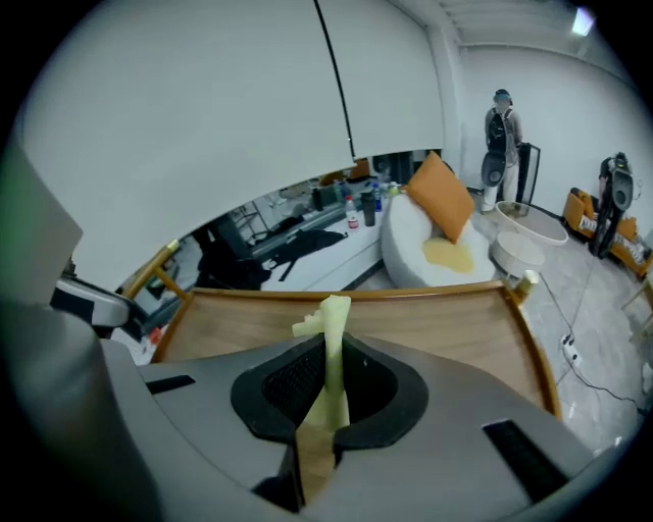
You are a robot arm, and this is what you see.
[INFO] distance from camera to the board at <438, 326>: 0.157 m
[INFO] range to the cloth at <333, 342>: 0.095 m
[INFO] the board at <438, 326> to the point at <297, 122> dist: 0.927 m
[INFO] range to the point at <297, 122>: 0.599 m
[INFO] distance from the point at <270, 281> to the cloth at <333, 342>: 0.718 m
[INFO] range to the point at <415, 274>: 0.638 m
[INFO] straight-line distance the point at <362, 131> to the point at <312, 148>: 0.403 m
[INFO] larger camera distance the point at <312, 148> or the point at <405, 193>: the point at <405, 193>
